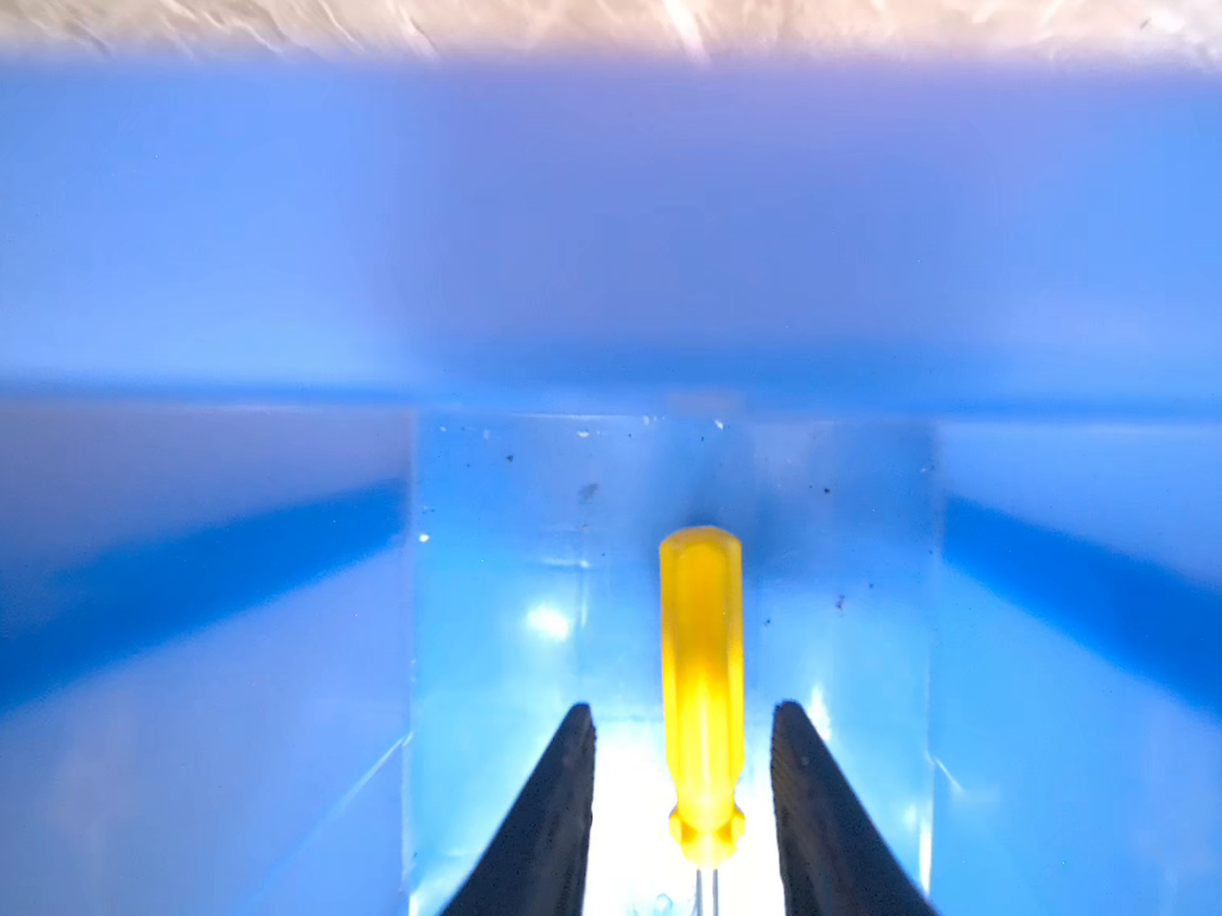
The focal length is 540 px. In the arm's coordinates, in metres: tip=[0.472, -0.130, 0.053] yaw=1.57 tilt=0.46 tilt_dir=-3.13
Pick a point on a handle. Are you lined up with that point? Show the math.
Handle: at (701, 687)
Spot straight below the gripper: (685, 684)
Gap right in the picture ≈ 0.004 m
Gap up in the picture ≈ -0.001 m
Picture right, in the arm's axes = (cos(yaw), sin(yaw)) = (cos(1.57), sin(1.57)) = (0.001, 1.000)
Picture up, in the arm's axes = (-sin(yaw), cos(yaw)) = (-1.000, 0.001)
Move = gap right × picture right + gap up × picture up = 0.004 × (0.001, 1.000) + (-0.001) × (-1.000, 0.001) = (0.001, 0.004) m
Goal = tip + move = (0.472, -0.130) + (0.001, 0.004) = (0.473, -0.126) m
Length of the move = √(0.001² + 0.004²) = 0.004 m
Lined up (within 0.02 m)? 0.004 < 0.02, so yes
